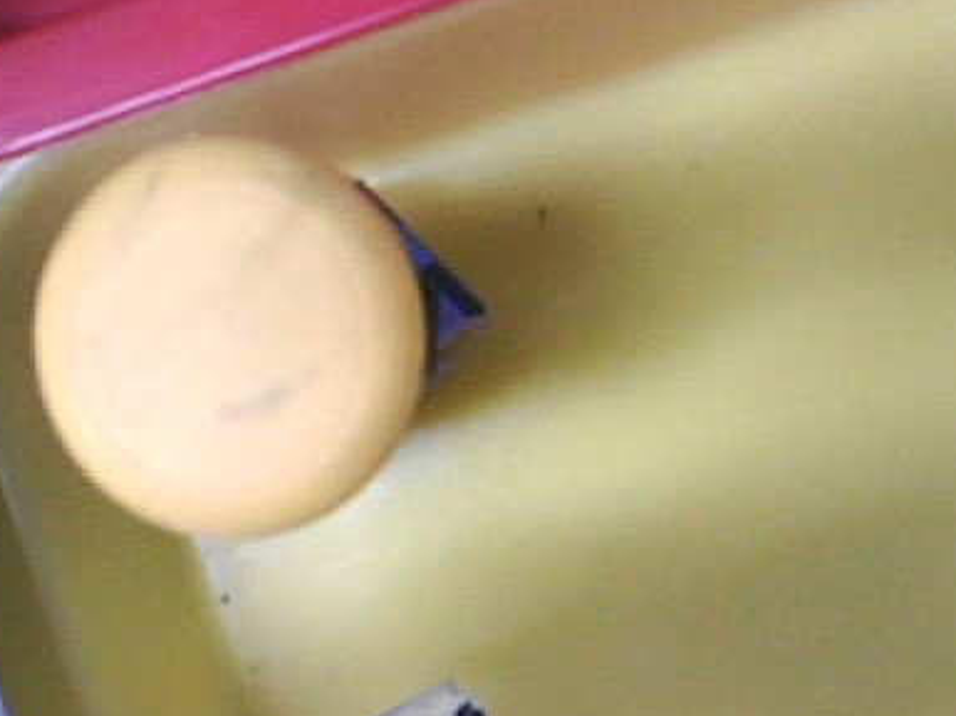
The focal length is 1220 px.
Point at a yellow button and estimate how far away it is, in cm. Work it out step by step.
Position in the image: (231, 323)
Edge pixels: (230, 139), (230, 533)
Span in pixels = 533 − 139 = 394 px
Physical span ≈ 3.7 cm
Distance from the camera = focal length × physical span / span in pixels = 1220 × 3.7 / 394 = 11.5 cm
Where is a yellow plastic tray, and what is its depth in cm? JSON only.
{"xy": [798, 484], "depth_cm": 18.7}
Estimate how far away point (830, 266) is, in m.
0.182
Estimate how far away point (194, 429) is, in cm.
11.6
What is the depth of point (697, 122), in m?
0.180
